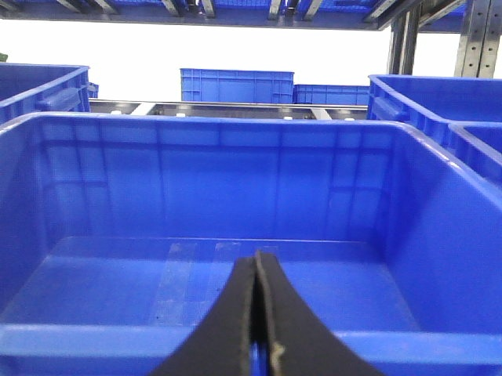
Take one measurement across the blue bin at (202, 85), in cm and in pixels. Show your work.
Real size ~ 30.9 cm
Edges: (181, 84), (293, 88)
Size in the image = sqrt((293 - 181)**2 + (88 - 84)**2) = 112 px
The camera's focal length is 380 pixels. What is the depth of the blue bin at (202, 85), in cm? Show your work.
Depth = focal length * real size / size in the image = 380 * 30.9 / 112 = 104.8 cm
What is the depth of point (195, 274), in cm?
41.1
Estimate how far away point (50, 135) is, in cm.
41.3
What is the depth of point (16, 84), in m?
0.66
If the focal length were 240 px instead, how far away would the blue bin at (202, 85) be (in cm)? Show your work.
Depth = focal length * real size / size in the image = 240 * 30.9 / 112 = 66.2 cm
